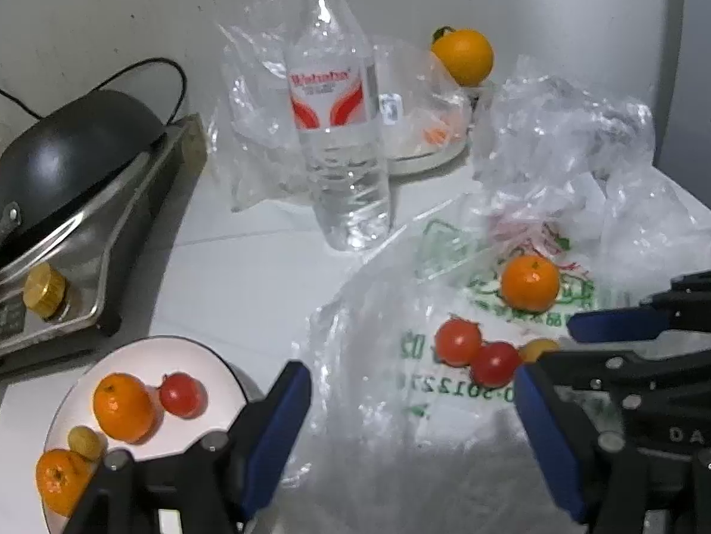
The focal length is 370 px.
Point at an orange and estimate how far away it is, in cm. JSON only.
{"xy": [529, 280], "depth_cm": 22.8}
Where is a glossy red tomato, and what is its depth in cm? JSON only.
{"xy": [459, 336], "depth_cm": 20.7}
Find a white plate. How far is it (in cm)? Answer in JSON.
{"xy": [151, 358], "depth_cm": 19.7}
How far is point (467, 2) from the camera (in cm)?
48.1
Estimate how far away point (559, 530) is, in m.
0.137
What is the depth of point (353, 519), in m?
0.148
